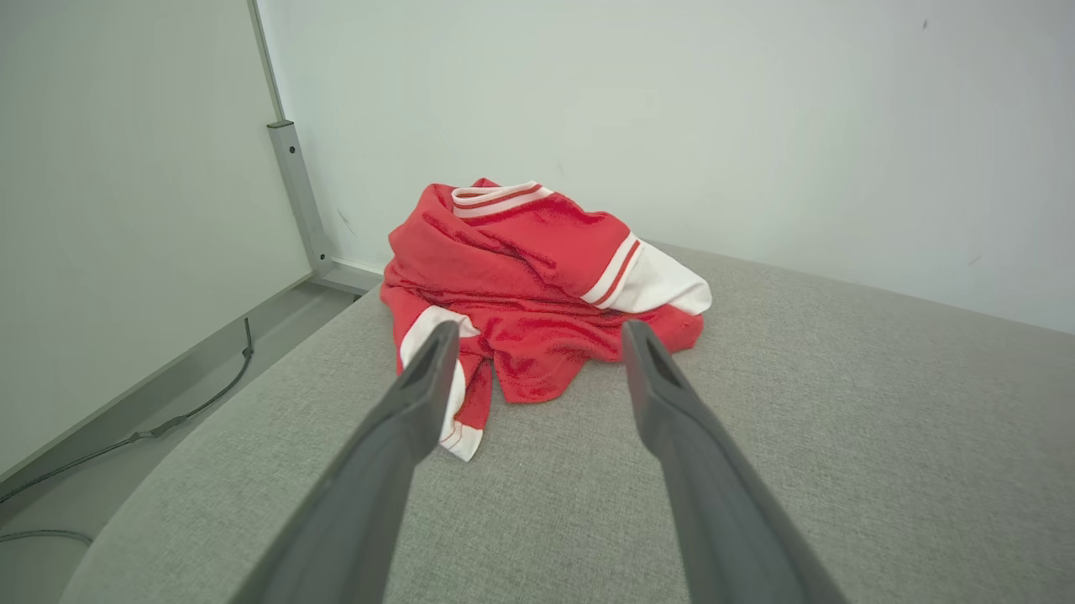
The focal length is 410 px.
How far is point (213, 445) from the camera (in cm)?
23.0
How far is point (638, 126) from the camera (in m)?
0.550
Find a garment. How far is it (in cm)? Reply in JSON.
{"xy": [532, 269], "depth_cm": 25.4}
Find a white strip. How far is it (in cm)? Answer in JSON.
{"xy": [591, 296], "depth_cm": 24.4}
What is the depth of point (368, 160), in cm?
72.6
